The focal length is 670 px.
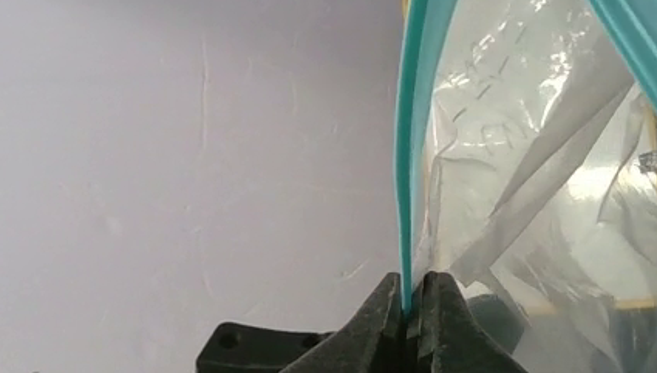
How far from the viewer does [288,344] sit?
10.03 inches

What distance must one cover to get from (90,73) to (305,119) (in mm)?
188

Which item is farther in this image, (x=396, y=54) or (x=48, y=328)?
(x=396, y=54)

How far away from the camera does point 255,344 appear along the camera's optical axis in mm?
254

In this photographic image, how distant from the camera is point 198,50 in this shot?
2.111 feet

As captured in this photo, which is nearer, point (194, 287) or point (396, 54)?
point (194, 287)

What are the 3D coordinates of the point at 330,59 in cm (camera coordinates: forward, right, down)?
(65.5, 0.4, -12.1)

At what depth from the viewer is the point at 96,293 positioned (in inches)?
23.83

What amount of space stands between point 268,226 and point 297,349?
37.6 centimetres

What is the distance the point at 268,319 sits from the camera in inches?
24.20

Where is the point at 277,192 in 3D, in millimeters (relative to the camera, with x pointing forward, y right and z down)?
(632, -44, 6)

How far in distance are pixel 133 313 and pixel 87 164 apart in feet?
0.438

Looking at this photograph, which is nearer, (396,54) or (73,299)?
(73,299)

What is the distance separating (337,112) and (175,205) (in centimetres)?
16.8

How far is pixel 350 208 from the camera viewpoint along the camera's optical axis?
2.086ft

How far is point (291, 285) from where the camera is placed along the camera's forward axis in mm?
620

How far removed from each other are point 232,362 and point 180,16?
46.6 cm

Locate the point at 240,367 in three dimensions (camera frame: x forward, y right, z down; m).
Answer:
(0.244, -0.030, 0.064)

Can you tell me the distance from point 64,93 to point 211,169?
137 mm

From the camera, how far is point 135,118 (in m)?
0.629

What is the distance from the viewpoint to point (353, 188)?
2.096ft
